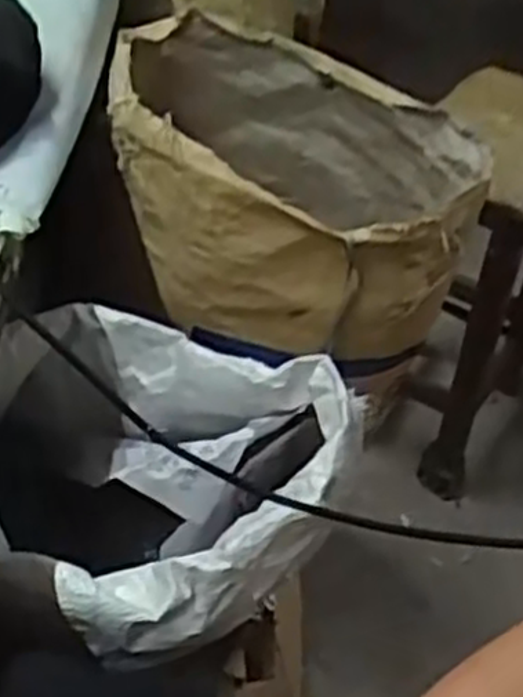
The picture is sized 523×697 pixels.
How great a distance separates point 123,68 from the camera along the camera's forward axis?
1.035m

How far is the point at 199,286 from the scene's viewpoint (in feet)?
3.172

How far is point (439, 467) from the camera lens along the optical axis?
1.679m

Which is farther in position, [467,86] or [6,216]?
[467,86]

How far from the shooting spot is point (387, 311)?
968mm

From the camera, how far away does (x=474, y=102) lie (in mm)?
1537

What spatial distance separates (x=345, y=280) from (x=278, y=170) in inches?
12.77

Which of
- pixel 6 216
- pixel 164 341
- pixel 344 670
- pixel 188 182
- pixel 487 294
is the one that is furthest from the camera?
pixel 487 294

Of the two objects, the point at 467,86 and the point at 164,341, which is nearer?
the point at 164,341

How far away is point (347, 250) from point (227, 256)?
11.1 centimetres

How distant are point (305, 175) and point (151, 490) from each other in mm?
611

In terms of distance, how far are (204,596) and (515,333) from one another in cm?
126.6

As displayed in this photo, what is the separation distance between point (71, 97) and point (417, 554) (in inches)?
34.84

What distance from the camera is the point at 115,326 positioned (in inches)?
30.83

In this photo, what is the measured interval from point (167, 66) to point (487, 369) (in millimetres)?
776

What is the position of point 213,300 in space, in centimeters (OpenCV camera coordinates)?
(-4.7, -4.5, 97.4)

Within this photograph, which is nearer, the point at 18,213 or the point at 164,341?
the point at 18,213

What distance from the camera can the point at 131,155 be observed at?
0.951 meters

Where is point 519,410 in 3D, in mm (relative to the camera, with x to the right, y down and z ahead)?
(477, 118, 1874)

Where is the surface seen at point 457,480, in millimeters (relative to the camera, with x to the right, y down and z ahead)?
(330, 225, 1687)

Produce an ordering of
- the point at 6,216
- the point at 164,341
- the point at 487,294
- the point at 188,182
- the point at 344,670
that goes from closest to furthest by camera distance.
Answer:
the point at 6,216 → the point at 164,341 → the point at 188,182 → the point at 344,670 → the point at 487,294

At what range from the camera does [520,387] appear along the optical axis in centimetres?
190.1

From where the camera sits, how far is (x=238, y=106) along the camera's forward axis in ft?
3.941
